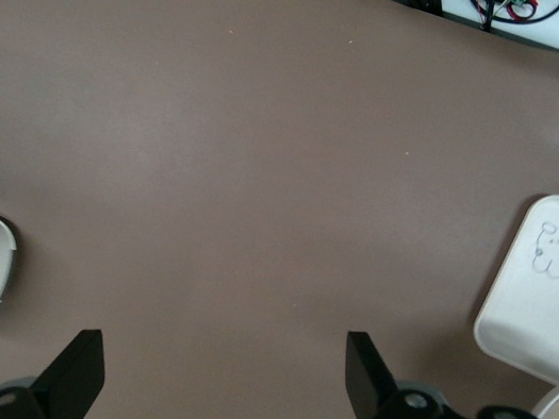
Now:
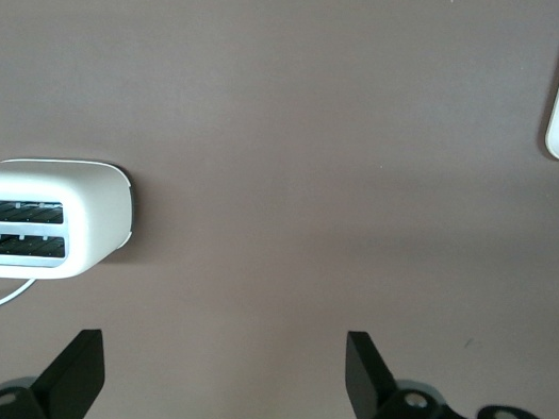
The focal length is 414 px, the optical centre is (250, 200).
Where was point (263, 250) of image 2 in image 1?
[142, 361]
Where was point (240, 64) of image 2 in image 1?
[171, 154]
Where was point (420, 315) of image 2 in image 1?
out of view
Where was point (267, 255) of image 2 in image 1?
[145, 368]
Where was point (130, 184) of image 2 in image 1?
[15, 247]
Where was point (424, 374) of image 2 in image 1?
out of view
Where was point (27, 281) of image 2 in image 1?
out of view
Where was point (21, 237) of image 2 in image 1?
out of view
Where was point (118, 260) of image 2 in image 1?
out of view
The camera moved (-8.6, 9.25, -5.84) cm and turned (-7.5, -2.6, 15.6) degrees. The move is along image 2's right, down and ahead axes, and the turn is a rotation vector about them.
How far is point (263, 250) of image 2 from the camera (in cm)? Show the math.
Match in image 1: (142, 361)
Lens distortion: small
Corrected for the turn = (142, 361) rotated by (7.5, 2.6, -15.6) degrees = (203, 320)
Disparity in y = 320 - 250 = 70 px
Pixels from centre = 320 - 200 = 120 px
Depth = (focal length * move down - pixels from centre * move ahead) / disparity = (414 * 9.25 - 120 * (-5.84)) / 70 = (3829.5 - (-700.8)) / 70 = 4530.3 / 70 = 64.7 cm
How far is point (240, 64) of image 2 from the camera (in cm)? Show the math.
Match in image 1: (171, 154)
Lens distortion: small
Corrected for the turn = (171, 154) rotated by (7.5, 2.6, -15.6) degrees = (172, 120)
Disparity in x = 172 - 240 = -68 px
Pixels from centre = 172 - 250 = -78 px
Depth = (focal length * move right - pixels from centre * move ahead) / disparity = (414 * (-8.6) - (-78) * (-5.84)) / (-68) = (-3560.4 - 455.52) / (-68) = -4015.92 / (-68) = 59.1 cm
